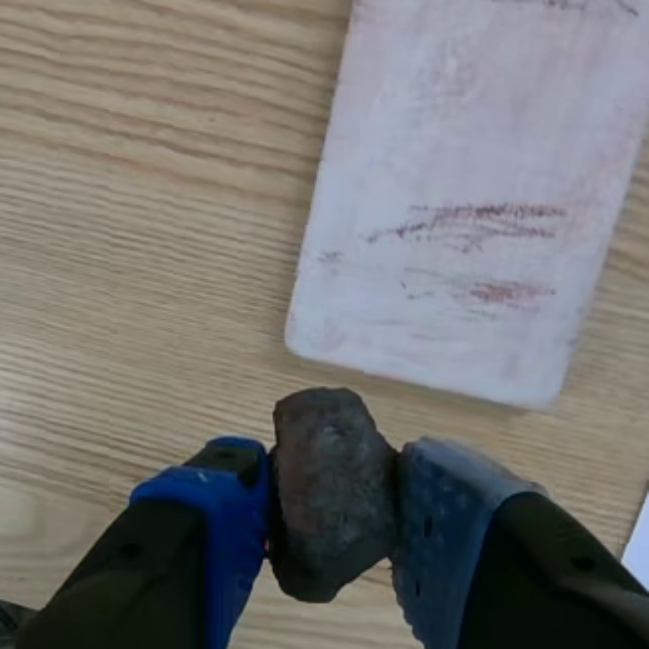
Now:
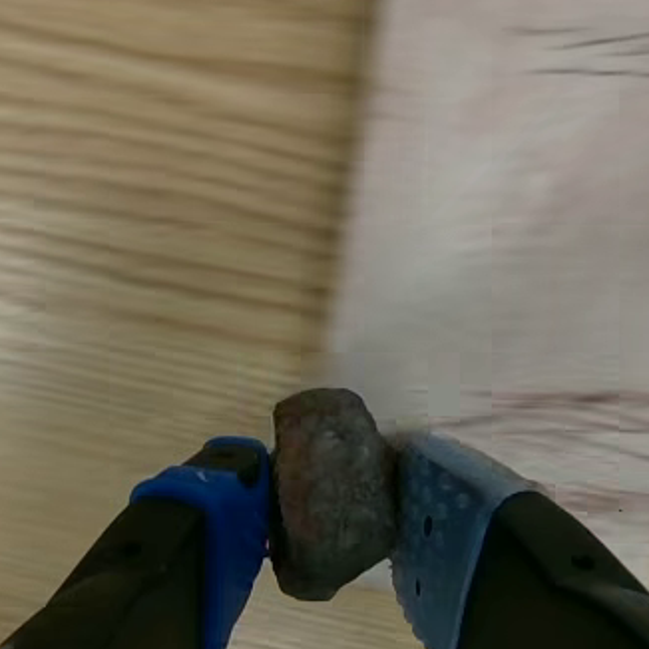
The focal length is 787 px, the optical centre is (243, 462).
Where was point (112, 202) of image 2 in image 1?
[176, 89]
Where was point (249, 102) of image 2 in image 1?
[275, 26]
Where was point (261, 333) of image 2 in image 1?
[268, 187]
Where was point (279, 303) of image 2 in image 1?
[283, 165]
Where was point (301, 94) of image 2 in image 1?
[308, 22]
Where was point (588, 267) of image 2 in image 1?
[483, 116]
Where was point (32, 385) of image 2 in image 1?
[96, 227]
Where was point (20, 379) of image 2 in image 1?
[88, 222]
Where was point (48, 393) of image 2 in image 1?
[107, 234]
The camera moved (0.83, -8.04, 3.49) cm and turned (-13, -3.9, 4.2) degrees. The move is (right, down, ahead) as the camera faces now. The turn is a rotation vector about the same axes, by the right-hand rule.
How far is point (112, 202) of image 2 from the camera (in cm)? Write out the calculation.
In image 1: (176, 89)
Lens distortion: small
Without the rotation = (176, 89) rotated by (13, 3.9, -4.2) degrees = (186, -153)
Parallax in y = -153 − 202 = -355 px
Pixels from centre = -153 − 462 = -615 px
Depth = (focal length × move down − pixels from centre × move ahead) / parallax = (787 × (-8.04) − (-615) × 3.49) / (-355) = (-6327.48 − (-2146.35)) / (-355) = -4181.13 / (-355) = 11.8 cm
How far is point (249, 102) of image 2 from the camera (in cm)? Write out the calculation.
In image 1: (275, 26)
Lens distortion: small
Without the rotation = (275, 26) rotated by (13, 3.9, -4.2) degrees = (294, -252)
Parallax in y = -252 − 102 = -354 px
Pixels from centre = -252 − 462 = -714 px
Depth = (focal length × move down − pixels from centre × move ahead) / parallax = (787 × (-8.04) − (-714) × 3.49) / (-354) = (-6327.48 − (-2491.86)) / (-354) = -3835.62 / (-354) = 10.8 cm
